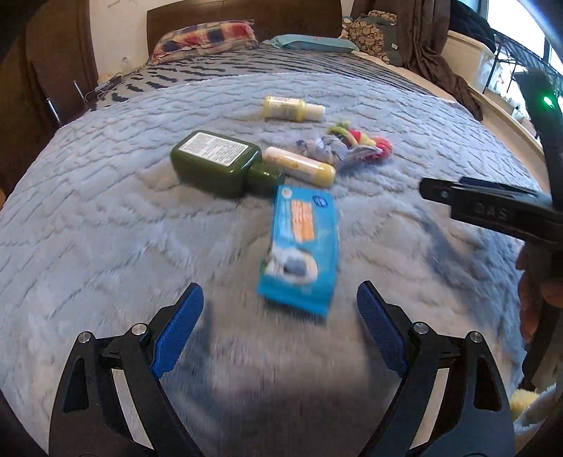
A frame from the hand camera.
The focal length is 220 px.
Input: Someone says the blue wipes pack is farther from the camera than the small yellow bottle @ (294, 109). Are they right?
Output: No.
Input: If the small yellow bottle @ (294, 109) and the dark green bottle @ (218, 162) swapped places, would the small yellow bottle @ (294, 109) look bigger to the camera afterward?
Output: Yes.
